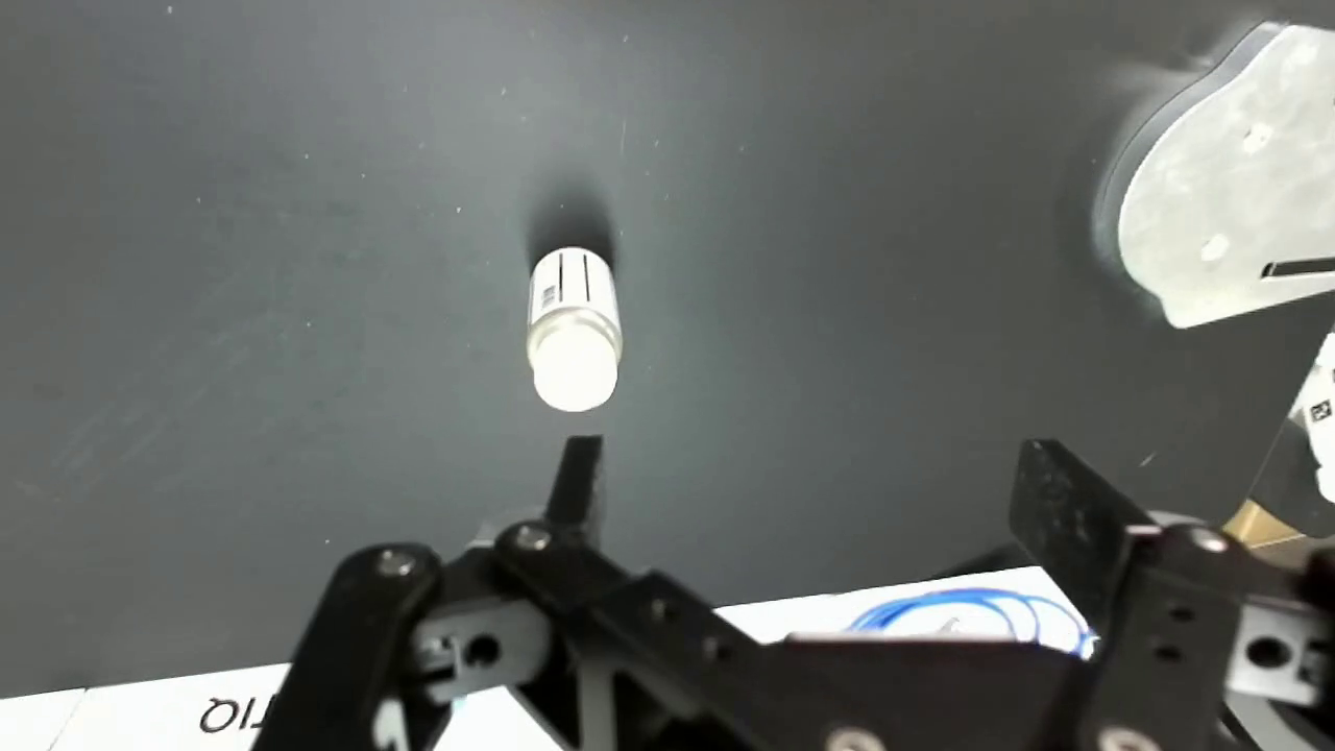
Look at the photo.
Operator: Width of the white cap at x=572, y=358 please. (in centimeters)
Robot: 4.1
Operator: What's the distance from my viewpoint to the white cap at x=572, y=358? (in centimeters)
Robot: 37.9
